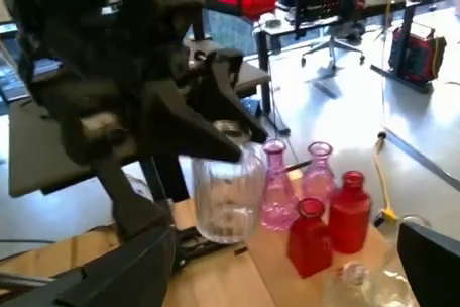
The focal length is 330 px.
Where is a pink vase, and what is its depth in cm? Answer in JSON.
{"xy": [280, 198], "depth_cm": 51.5}
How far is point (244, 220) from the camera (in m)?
0.27
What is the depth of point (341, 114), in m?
2.76
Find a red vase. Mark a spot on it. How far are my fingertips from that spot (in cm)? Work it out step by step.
Where the fingertips would meet: pixel (288, 238), depth ≈ 10.9 cm
Red vase: pixel (309, 252), depth ≈ 44.5 cm
Ahead = object depth − fingertip depth = 44.5 − 10.9 = 33.6 cm
Right of the fingertips ≈ 6.1 cm
Down from the fingertips ≈ 7.7 cm
Distance = √(ahead² + right² + down²) = √(33.6² + 6.1² + 7.7²) = 35.0 cm
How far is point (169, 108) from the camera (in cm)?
22.8
